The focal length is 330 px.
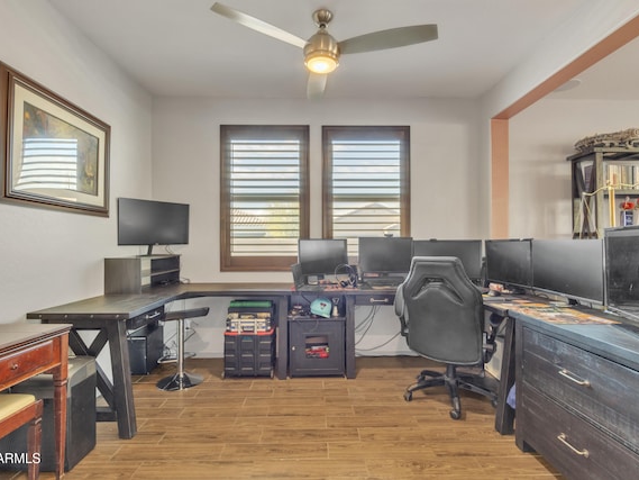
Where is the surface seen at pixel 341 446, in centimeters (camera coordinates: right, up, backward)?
(14, -125, -199)

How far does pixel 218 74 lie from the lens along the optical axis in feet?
10.1

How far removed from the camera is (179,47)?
2.63 m

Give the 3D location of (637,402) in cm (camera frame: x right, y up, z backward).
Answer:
(122, -63, -126)

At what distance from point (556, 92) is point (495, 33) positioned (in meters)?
1.42

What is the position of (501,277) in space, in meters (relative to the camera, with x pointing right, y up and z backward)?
(1.56, -0.32, -2.83)

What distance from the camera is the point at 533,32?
241cm

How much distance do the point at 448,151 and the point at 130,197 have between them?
3294 millimetres

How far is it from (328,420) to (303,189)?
2248 millimetres

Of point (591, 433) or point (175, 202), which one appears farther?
point (175, 202)

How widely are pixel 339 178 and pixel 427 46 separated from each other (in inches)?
57.9

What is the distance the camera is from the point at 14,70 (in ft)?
6.15

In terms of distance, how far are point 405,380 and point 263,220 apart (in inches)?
83.6

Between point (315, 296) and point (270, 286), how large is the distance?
1.69ft

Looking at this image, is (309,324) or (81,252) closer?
(81,252)

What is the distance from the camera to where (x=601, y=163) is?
315 cm

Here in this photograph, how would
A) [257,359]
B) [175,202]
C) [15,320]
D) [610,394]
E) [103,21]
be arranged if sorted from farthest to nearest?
[175,202], [257,359], [103,21], [15,320], [610,394]

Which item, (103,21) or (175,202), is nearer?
(103,21)

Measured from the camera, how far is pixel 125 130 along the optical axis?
3051mm

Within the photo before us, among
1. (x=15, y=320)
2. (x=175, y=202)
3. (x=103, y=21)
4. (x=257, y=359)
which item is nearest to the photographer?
(x=15, y=320)

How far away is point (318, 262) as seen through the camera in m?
3.31

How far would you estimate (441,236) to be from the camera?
142 inches

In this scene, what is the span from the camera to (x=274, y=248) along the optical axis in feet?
11.9
